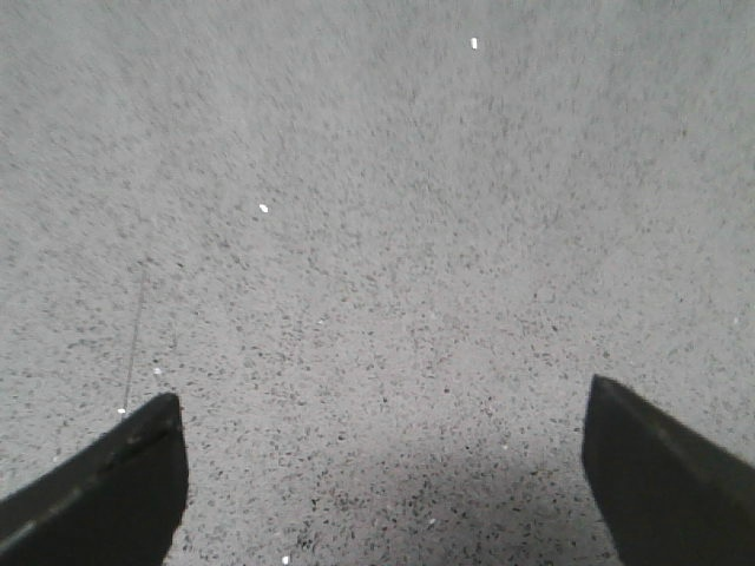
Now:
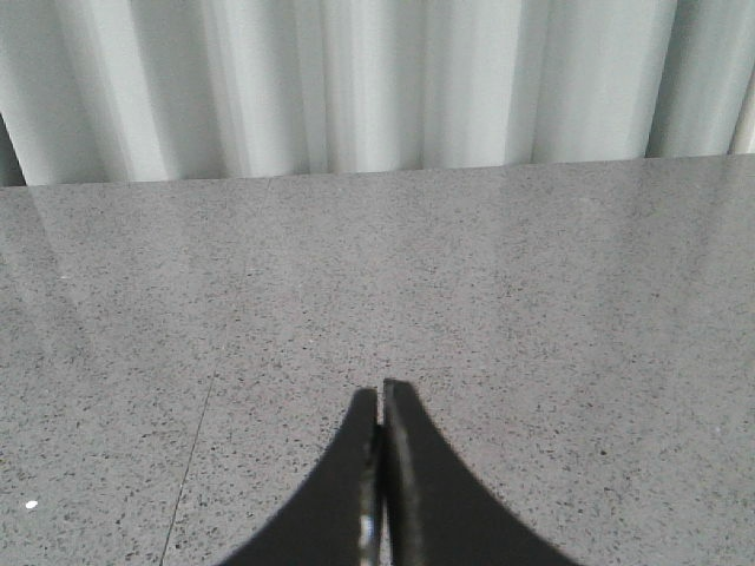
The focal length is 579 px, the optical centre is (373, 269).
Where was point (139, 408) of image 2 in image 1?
[60, 308]
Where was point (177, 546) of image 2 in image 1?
hidden
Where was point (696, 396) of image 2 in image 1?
[714, 277]
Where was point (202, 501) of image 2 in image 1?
hidden
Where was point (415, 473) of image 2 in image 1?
on the gripper
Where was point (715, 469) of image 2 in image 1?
[725, 372]
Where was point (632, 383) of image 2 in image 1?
[643, 261]
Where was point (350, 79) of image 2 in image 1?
out of view
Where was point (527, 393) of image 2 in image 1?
[522, 277]
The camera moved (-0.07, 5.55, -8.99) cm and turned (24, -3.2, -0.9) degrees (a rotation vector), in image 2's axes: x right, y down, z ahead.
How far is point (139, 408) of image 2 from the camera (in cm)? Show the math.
Same point in image 1: (60, 308)
Lens distortion: small
With the camera's turn undone = (60, 308) rotated by (-24, 3.2, 0.9) degrees = (63, 564)
Disparity in y = 564 - 408 = 156 px
Pixels from centre = 564 - 269 = 295 px
Depth = (focal length × move down - pixels from centre × move ahead) / disparity = (579 × 5.55 - 295 × (-8.99)) / 156 = (3213.45 - (-2652.05)) / 156 = 5865.5 / 156 = 37.6 cm
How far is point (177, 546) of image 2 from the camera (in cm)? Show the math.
Same point in image 1: hidden, so can't triangulate
Estimated depth ≈ 29.6 cm
